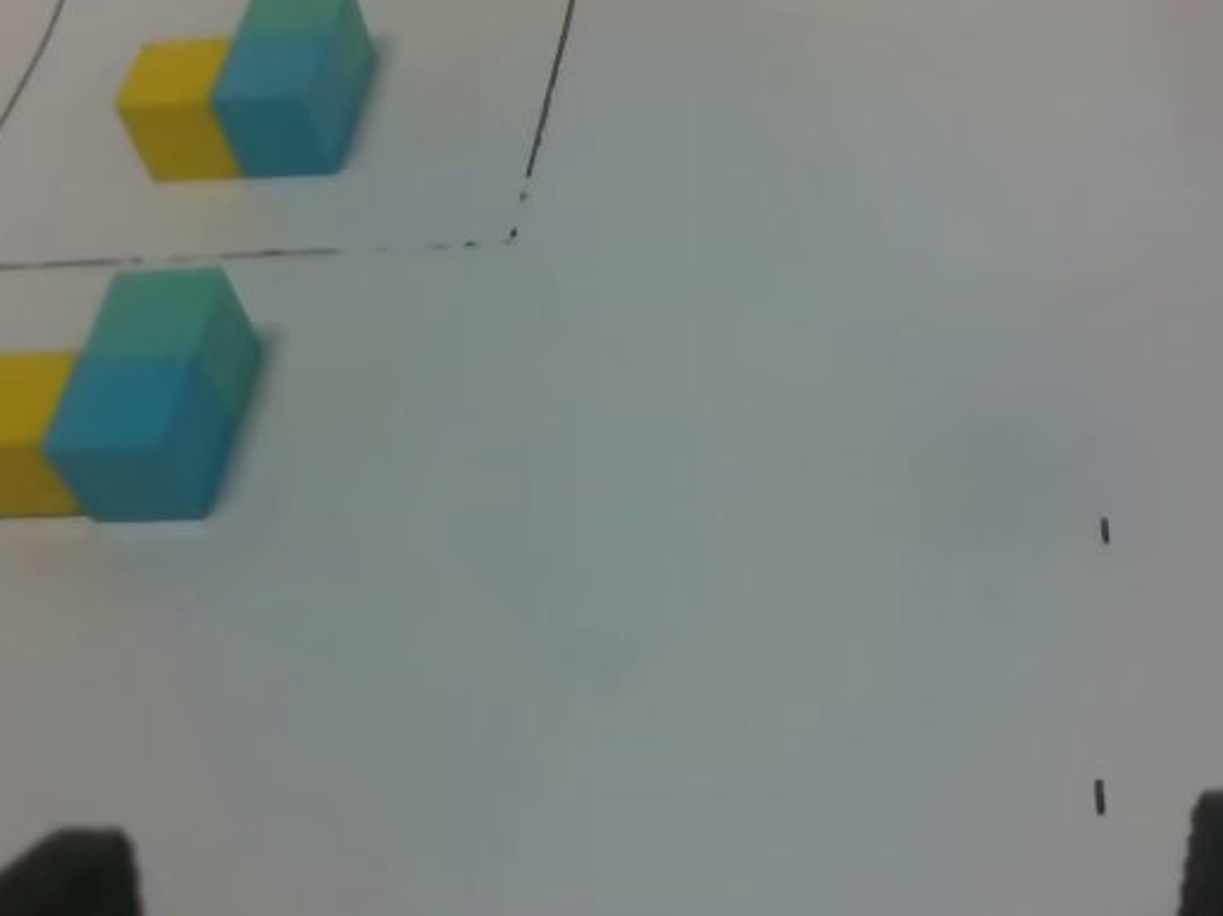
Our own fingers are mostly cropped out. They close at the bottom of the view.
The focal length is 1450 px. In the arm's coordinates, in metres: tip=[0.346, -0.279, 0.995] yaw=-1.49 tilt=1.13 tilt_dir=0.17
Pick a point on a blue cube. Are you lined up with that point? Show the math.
Blue cube: at (141, 430)
Spot straight below the gripper: below the image
Error right in the image ≈ -0.176 m
Error up in the image ≈ 0.275 m
Image right, in the arm's axes = (cos(yaw), sin(yaw)) = (cos(-1.49), sin(-1.49)) = (0.081, -0.997)
Image up, in the arm's axes = (-sin(yaw), cos(yaw)) = (0.997, 0.081)
Move = error right · image right + error up · image up = -0.176 · (0.081, -0.997) + 0.275 · (0.997, 0.081) = (0.260, 0.198) m
New position = tip + move = (0.346, -0.279) + (0.260, 0.198) = (0.606, -0.081) m
Length of the move = √(0.260² + 0.198²) = 0.327 m
Lined up (within 0.02 m)? 0.327 ≥ 0.02, so no
